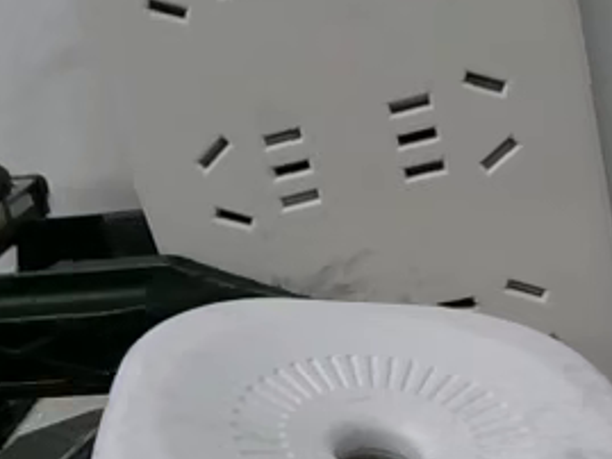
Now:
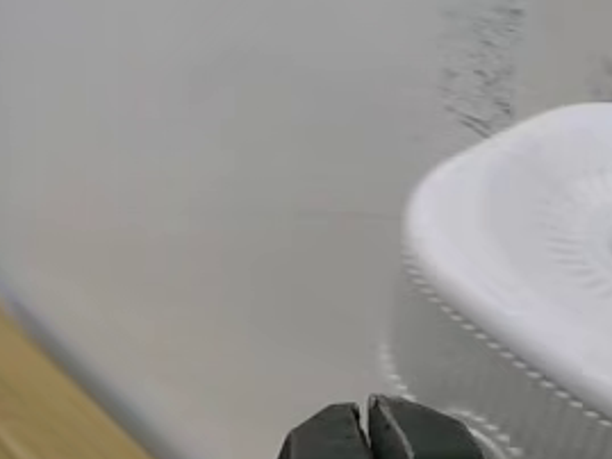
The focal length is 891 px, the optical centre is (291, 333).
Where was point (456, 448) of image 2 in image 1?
on the gripper
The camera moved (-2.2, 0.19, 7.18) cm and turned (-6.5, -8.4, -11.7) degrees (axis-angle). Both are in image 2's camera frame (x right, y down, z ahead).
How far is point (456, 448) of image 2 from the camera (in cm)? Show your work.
Same point in image 1: it moves with the camera, so can't triangulate
Depth by eye ≈ 8.0 cm
